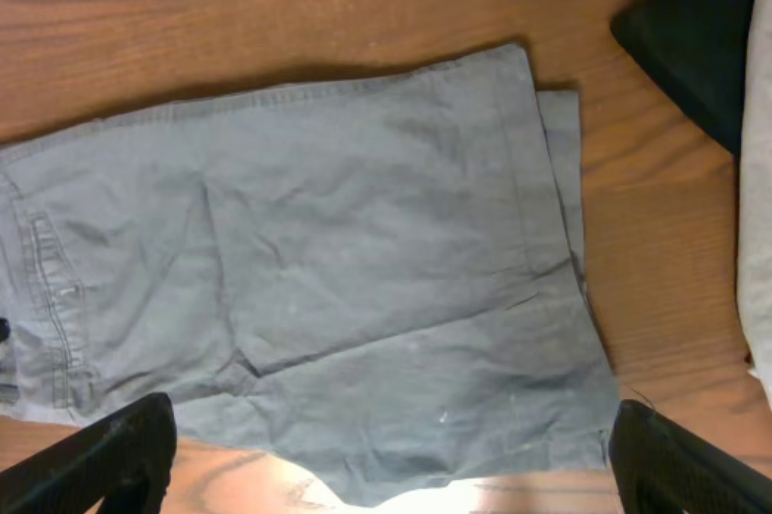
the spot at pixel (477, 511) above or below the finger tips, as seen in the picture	below
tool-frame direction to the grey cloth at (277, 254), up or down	down
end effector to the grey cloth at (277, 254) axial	28.7 cm
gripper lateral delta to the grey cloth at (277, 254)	9.7 cm to the left
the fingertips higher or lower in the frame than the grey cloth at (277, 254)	lower
